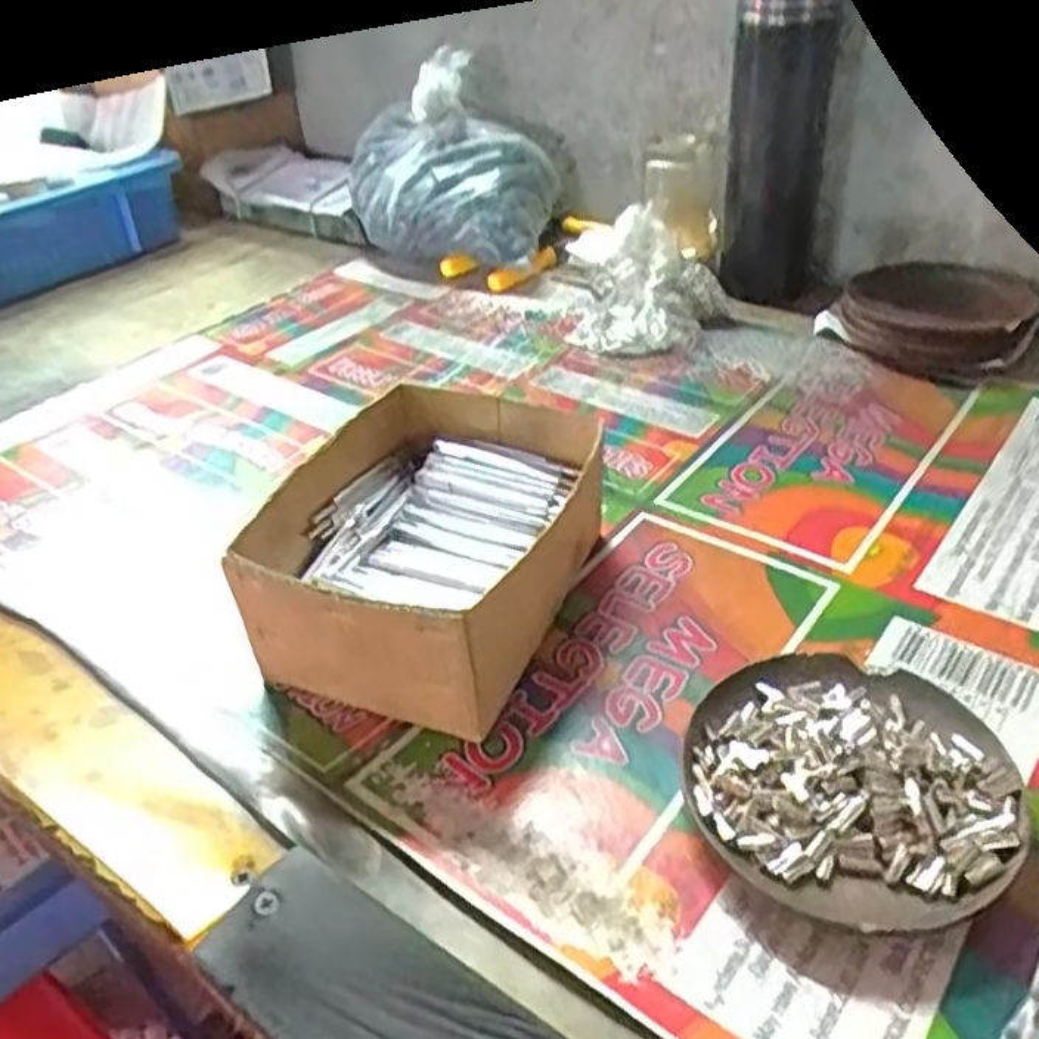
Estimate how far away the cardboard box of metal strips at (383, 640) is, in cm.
42.4
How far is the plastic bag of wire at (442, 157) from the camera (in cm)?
74.2
